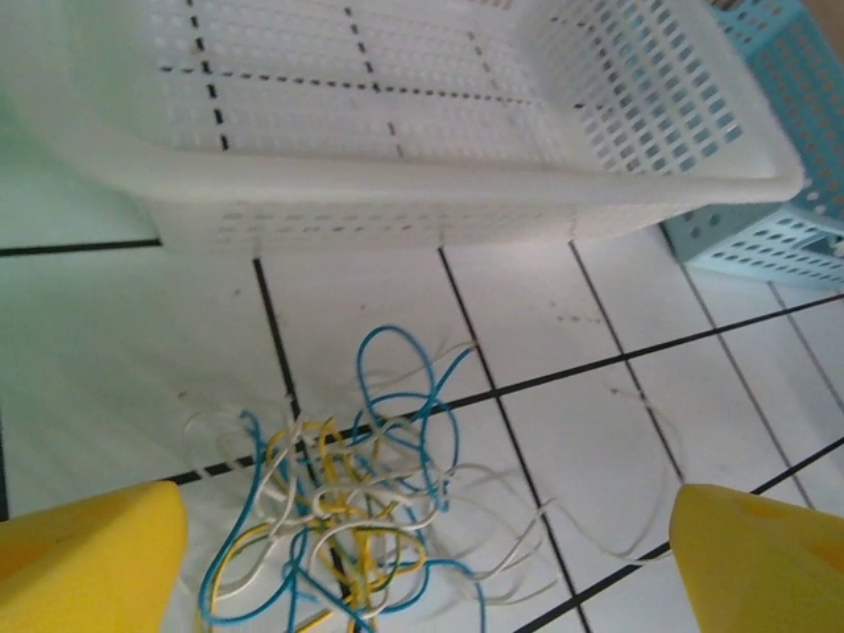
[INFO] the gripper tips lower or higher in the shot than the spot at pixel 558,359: lower
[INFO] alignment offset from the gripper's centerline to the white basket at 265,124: left 82 mm, up 43 mm
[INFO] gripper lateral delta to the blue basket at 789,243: right 247 mm
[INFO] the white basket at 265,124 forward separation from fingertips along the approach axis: 217 mm
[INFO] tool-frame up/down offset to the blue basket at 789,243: down 37 mm
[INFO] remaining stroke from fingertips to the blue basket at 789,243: 269 mm
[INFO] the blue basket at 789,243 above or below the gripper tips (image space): above
